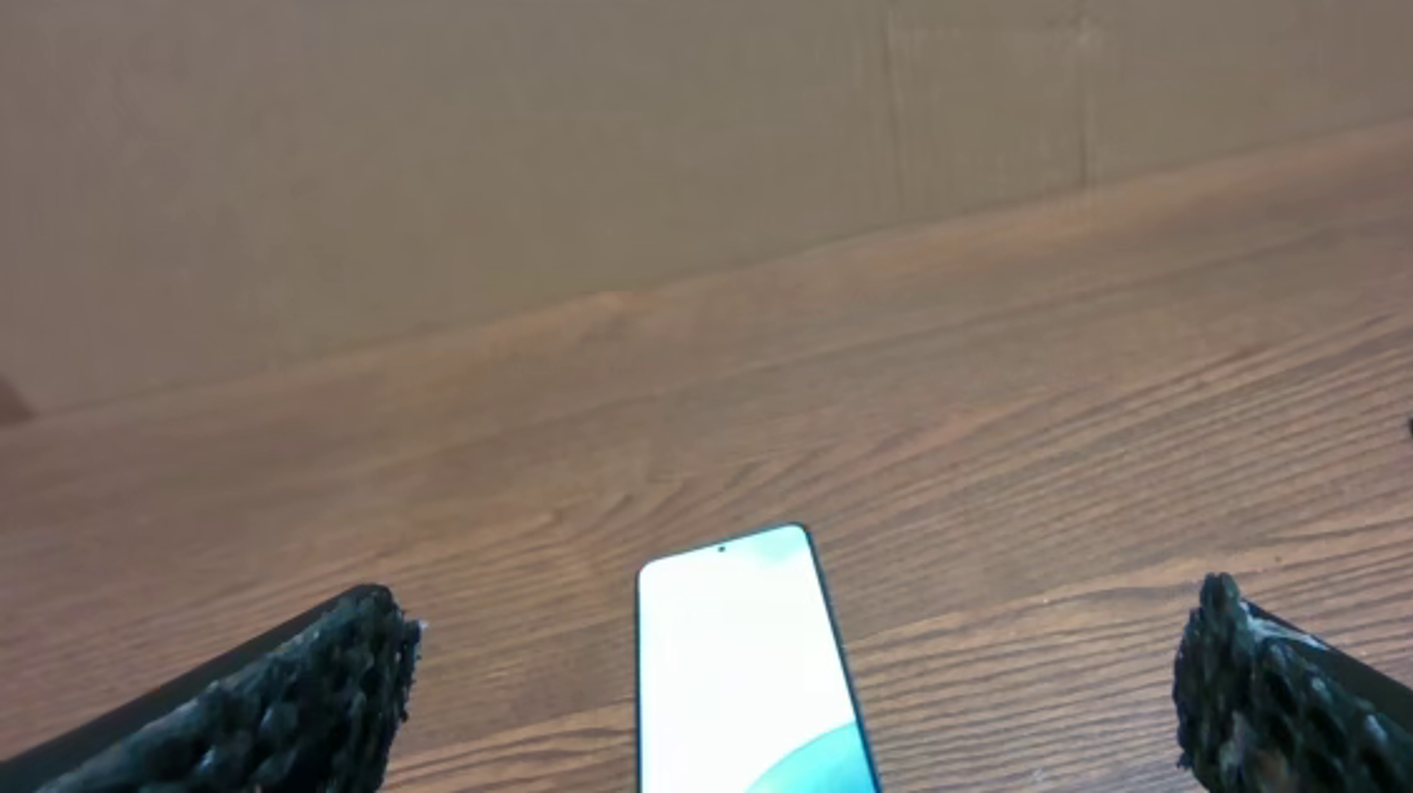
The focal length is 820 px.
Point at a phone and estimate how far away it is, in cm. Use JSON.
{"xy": [749, 729], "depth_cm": 26.7}
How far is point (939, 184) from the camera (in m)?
0.62
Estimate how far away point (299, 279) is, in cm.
58.3
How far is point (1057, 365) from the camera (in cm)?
43.6
